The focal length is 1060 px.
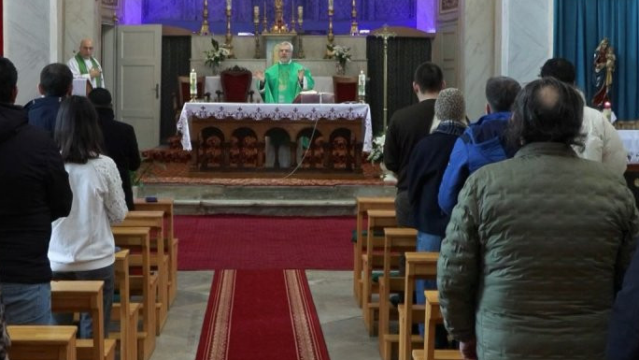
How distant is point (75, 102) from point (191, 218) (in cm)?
710

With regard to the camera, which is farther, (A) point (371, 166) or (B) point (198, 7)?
(B) point (198, 7)

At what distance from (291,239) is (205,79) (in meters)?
7.31

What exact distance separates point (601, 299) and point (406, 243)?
3.60 m

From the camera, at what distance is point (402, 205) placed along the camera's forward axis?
643cm

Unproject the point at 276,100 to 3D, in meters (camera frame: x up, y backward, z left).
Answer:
(1.16, -15.50, 0.62)

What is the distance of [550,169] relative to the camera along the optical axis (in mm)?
3156

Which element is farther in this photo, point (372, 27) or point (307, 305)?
point (372, 27)

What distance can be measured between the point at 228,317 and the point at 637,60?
6.76 m

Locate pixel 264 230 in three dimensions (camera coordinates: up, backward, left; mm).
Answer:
(-536, -11364, 584)

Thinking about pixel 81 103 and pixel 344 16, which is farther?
pixel 344 16

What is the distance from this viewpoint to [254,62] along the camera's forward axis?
60.2ft

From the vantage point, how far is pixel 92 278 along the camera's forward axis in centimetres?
523

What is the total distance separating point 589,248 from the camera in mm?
3173

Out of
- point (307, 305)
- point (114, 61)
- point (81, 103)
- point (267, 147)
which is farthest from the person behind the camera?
point (114, 61)

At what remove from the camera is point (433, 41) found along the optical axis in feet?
64.7

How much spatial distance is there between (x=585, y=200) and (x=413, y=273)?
2402 mm

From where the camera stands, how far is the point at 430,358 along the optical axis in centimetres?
474

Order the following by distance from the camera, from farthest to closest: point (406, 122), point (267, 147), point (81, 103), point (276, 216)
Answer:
point (267, 147) → point (276, 216) → point (406, 122) → point (81, 103)

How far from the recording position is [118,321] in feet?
23.0

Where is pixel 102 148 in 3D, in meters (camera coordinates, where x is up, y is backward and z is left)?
(0.16, -5.32, 1.09)

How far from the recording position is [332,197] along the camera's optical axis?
12.9 meters

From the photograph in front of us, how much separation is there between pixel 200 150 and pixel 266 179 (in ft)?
3.67
